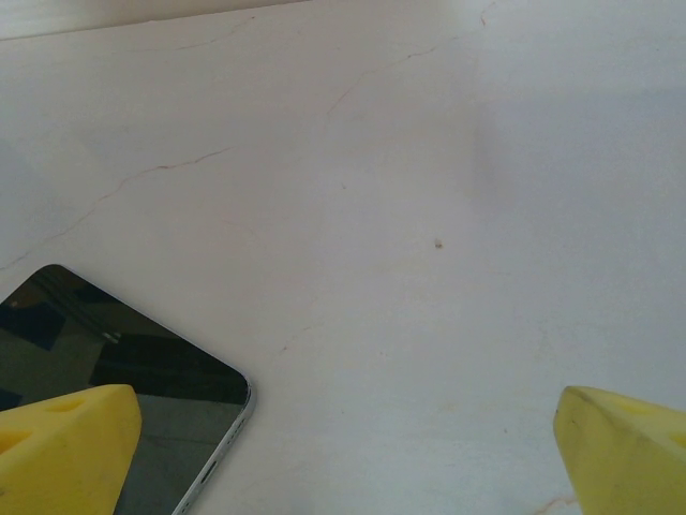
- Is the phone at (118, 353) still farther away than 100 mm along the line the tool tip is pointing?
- no
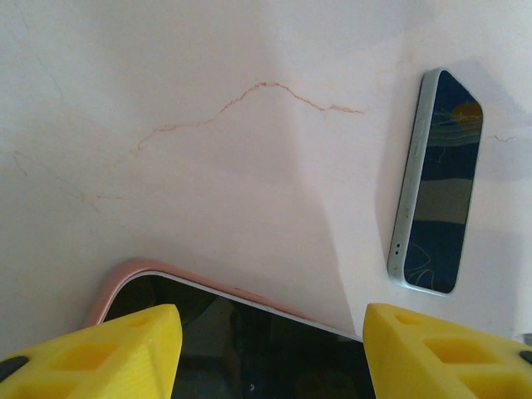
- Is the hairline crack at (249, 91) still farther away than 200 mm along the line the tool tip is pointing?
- no
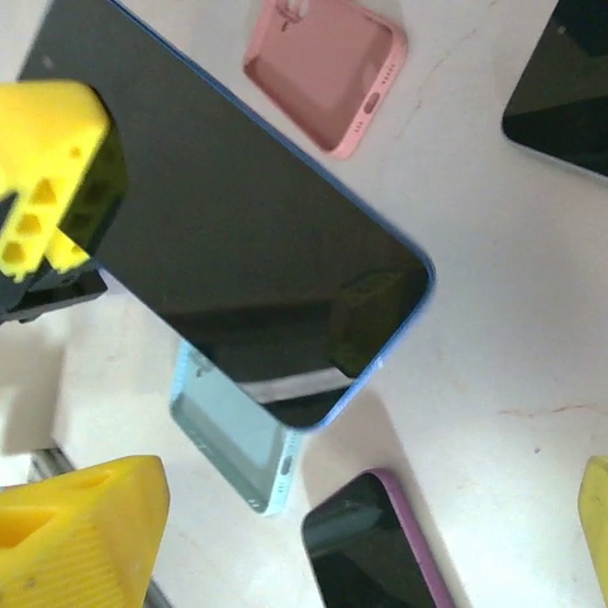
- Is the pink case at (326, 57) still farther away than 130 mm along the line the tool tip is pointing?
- yes
